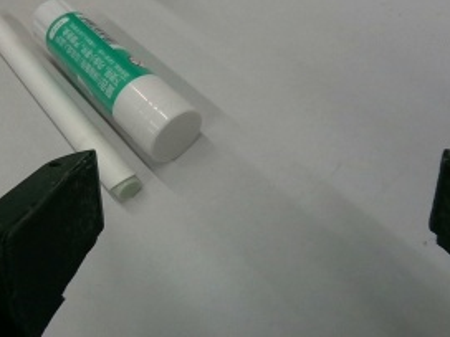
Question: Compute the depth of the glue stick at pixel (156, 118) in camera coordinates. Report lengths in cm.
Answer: About 13.3 cm.

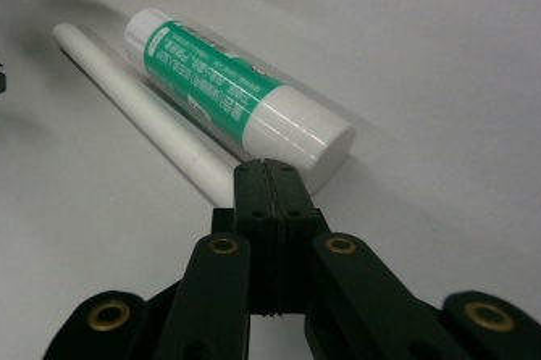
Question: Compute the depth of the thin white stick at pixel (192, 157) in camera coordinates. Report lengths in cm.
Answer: About 12.3 cm.

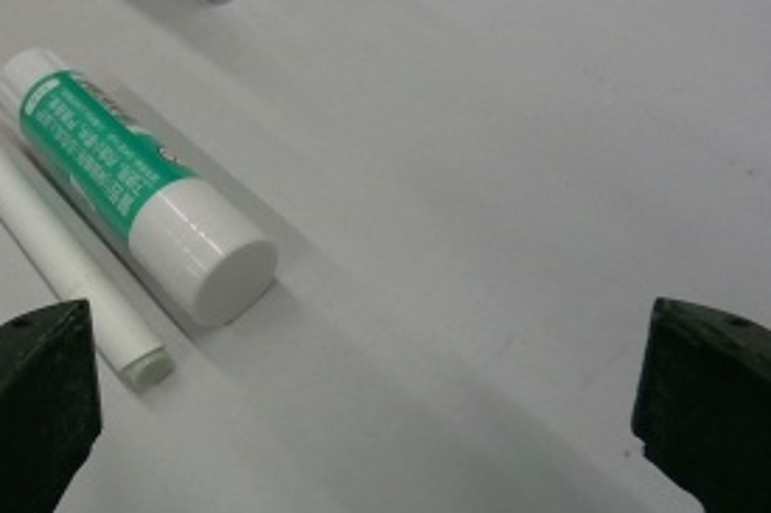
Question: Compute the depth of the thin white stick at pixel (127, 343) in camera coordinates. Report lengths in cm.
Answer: About 14.0 cm.

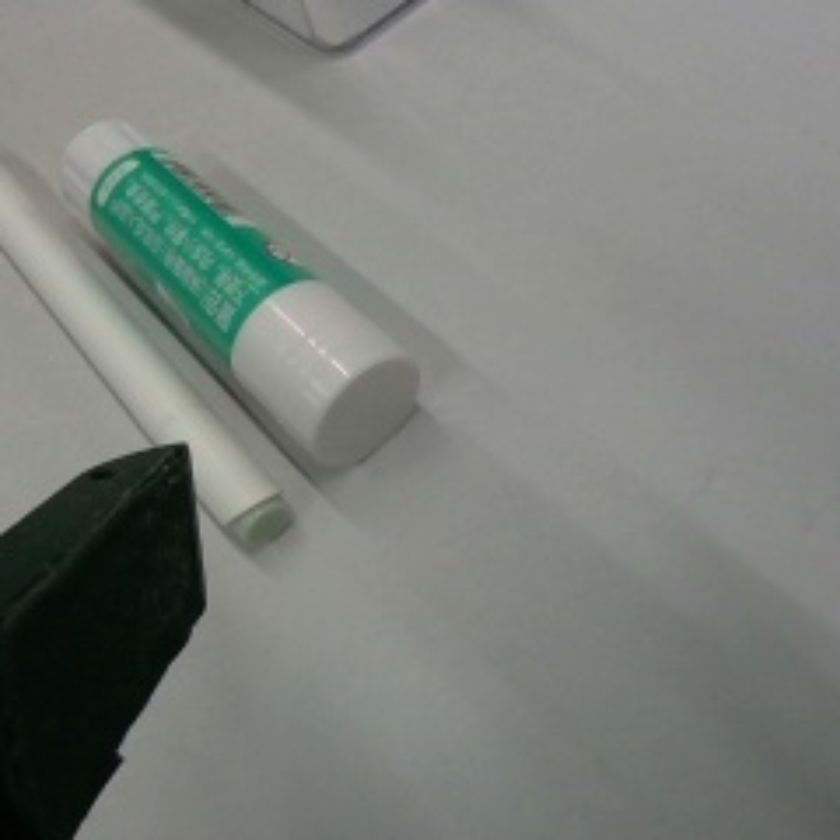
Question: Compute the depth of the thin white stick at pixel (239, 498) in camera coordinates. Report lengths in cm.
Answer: About 13.8 cm.

